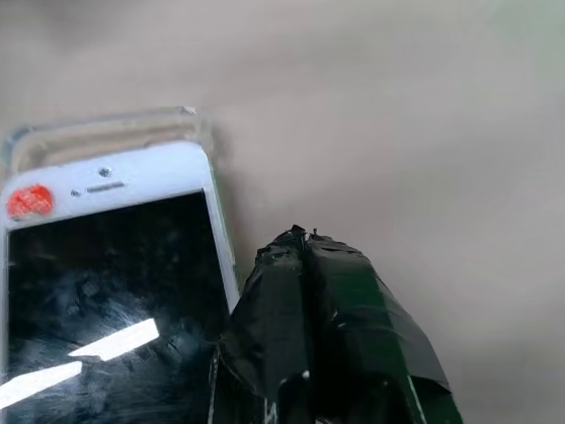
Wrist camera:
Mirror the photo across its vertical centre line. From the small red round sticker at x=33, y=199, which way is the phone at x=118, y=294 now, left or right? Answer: Left
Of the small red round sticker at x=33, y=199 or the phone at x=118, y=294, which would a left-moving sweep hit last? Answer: The small red round sticker
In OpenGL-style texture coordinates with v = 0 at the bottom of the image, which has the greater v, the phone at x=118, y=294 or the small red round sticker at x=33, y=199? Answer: The small red round sticker
